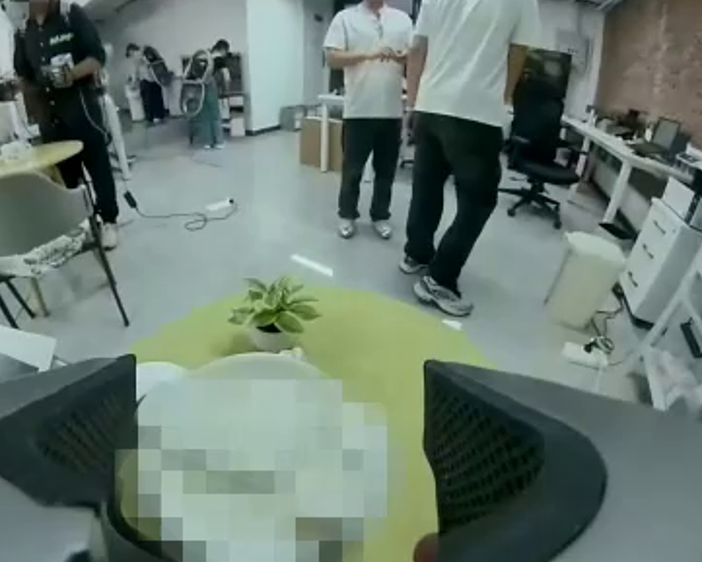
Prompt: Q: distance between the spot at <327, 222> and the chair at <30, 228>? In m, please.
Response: 1.68 m.

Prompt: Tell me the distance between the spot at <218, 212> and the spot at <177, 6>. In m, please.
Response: 4.34 m.

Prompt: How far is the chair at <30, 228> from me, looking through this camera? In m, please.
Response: 0.55 m.

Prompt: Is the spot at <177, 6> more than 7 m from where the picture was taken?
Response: No.

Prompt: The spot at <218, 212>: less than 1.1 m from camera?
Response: No.

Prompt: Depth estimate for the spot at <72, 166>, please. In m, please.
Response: 1.05 m.

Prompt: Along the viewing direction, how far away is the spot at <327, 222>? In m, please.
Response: 2.00 m.

